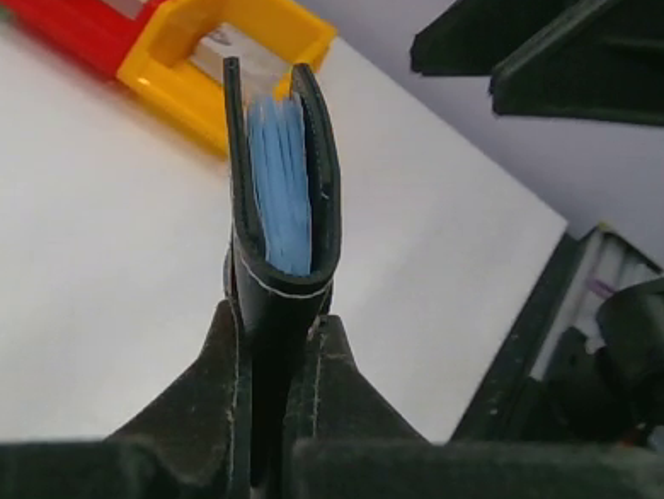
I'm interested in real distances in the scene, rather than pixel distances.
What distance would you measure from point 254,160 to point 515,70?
11.2cm

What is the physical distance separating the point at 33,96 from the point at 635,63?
45.5 cm

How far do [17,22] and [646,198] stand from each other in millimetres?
663

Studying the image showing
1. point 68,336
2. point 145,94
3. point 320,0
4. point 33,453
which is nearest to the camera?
point 33,453

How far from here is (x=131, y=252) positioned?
462 millimetres

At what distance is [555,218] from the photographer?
0.758 meters

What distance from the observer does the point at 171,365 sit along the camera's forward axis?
42.0cm

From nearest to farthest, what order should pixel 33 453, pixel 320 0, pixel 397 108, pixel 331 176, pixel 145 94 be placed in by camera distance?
pixel 33 453 → pixel 331 176 → pixel 145 94 → pixel 397 108 → pixel 320 0

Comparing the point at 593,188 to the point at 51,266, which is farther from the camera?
the point at 593,188

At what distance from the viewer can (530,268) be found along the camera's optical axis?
67.1cm

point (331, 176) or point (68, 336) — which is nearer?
point (331, 176)

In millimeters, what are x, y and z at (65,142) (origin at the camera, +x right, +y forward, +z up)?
(-202, 499, 81)

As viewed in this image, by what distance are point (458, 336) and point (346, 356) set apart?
463mm

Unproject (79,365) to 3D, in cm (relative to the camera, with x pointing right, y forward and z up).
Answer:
(-15.0, 39.2, -6.8)

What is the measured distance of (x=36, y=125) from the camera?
19.53 inches

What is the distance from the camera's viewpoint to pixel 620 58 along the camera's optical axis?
20.4 centimetres

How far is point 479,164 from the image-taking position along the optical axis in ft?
2.489

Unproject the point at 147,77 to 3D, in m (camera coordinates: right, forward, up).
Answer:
(-0.148, 0.530, 0.138)

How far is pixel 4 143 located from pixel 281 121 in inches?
16.48

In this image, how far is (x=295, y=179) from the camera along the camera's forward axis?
4.61 inches

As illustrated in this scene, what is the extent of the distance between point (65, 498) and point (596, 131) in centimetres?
78.6

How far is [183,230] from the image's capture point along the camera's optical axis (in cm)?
49.6

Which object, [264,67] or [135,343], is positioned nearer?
[135,343]
